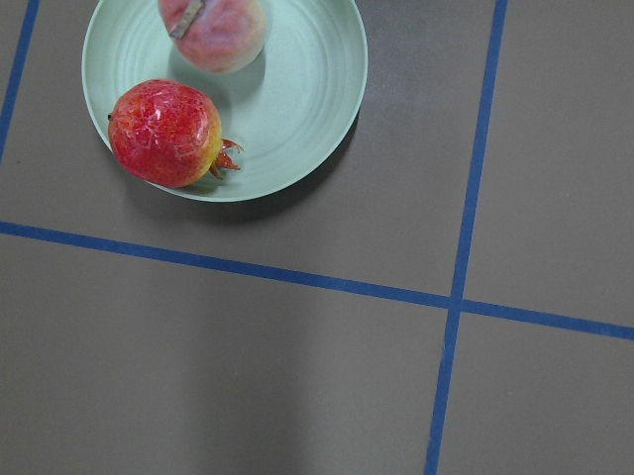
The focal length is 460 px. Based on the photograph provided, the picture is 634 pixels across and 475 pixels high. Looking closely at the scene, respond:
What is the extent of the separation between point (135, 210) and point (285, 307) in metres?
0.153

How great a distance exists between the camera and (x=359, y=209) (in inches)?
15.25

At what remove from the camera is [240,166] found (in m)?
0.384

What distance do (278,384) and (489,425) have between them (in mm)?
176

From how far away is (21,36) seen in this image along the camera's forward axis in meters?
0.401

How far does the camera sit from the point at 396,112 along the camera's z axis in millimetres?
392

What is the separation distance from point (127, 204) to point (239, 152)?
4.22 inches

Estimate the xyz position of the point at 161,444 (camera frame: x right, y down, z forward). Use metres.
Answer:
(-0.128, 0.173, 0.376)

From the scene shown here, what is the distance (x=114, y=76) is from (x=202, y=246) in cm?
16.1

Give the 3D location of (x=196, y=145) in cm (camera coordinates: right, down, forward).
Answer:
(-8.5, -6.4, 32.3)

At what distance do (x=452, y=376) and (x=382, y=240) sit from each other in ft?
0.412

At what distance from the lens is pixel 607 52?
0.394 meters

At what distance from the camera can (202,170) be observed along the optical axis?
342 millimetres

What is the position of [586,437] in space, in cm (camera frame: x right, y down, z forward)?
(22.1, 16.6, 37.3)

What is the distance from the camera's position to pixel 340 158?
390 mm

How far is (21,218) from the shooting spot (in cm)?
39.0

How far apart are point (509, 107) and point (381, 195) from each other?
13.4 centimetres

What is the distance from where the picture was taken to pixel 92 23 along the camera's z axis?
368 millimetres
